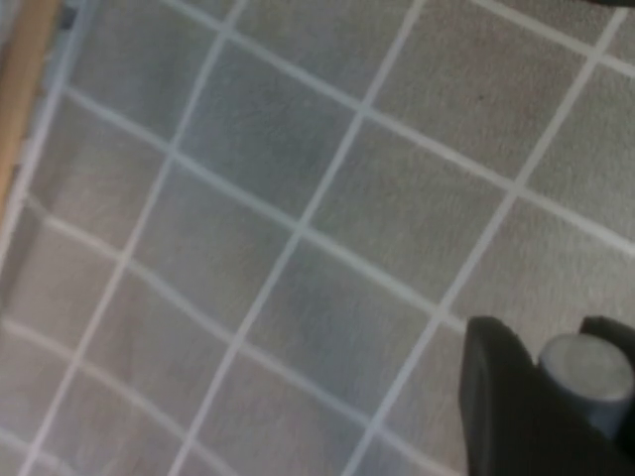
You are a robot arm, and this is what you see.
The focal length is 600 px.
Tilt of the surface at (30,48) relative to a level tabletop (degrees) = 80
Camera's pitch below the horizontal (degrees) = 74
